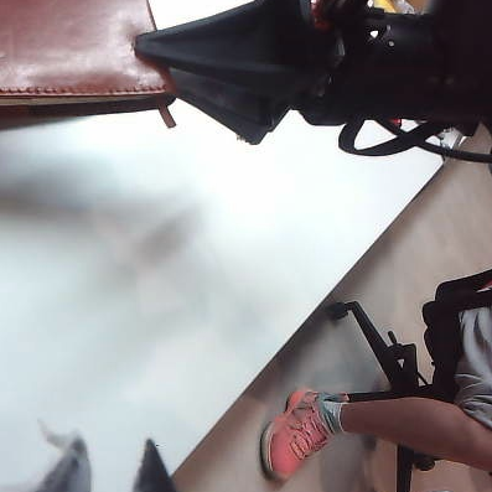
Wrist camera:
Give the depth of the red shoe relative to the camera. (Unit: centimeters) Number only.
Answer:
145
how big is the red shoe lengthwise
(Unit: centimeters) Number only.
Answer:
22
